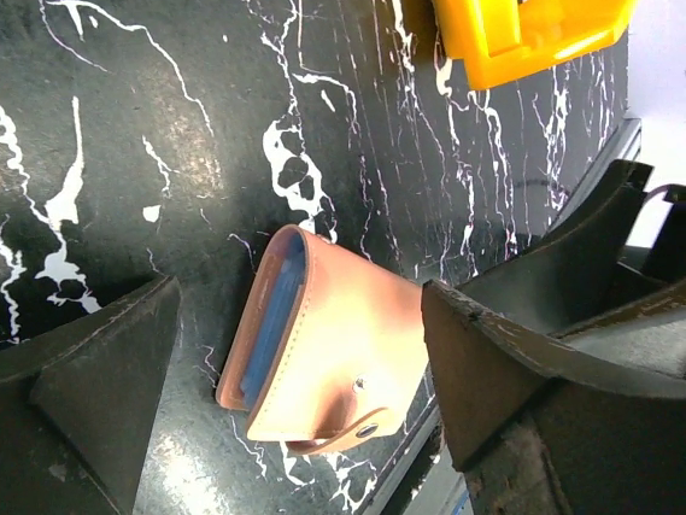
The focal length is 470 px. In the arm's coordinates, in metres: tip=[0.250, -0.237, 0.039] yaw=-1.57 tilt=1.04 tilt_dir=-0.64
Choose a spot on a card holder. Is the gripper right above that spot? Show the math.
Card holder: pixel (326, 364)
Spot straight below the gripper: (233, 276)
Offset right in the picture ≈ 0.029 m
Offset up in the picture ≈ -0.035 m
Picture right, in the arm's axes = (cos(yaw), sin(yaw)) = (cos(-1.57), sin(-1.57)) = (0.001, -1.000)
Picture up, in the arm's axes = (-sin(yaw), cos(yaw)) = (1.000, 0.001)
Move = offset right · picture right + offset up · picture up = 0.029 · (0.001, -1.000) + (-0.035) · (1.000, 0.001) = (-0.035, -0.029) m
New position = tip + move = (0.250, -0.237) + (-0.035, -0.029) = (0.215, -0.266) m
Distance to move = √((-0.035)² + (-0.029)²) = 0.045 m
Lined up (within 0.02 m)? 0.045 ≥ 0.02, so no
